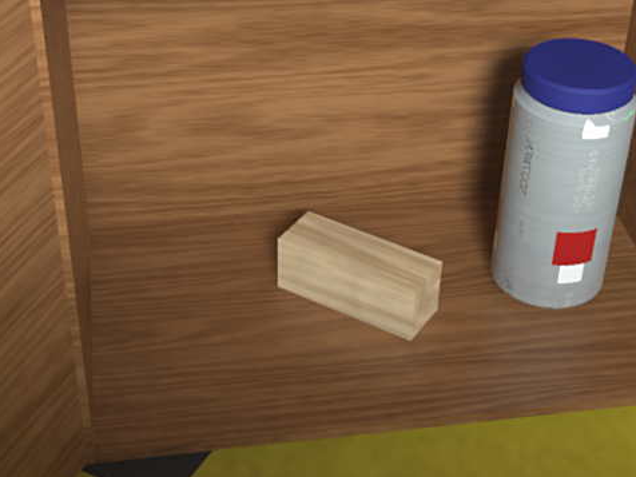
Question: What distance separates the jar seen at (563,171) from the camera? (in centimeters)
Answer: Approximately 66.2 cm.

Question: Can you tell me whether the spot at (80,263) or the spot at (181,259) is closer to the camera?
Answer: Looks like the spot at (80,263).

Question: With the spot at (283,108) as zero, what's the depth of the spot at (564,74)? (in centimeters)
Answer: Around -10.7 cm, I think.

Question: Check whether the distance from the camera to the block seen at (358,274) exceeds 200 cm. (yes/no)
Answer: no

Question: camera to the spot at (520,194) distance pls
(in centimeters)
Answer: 68.6 cm from the camera.

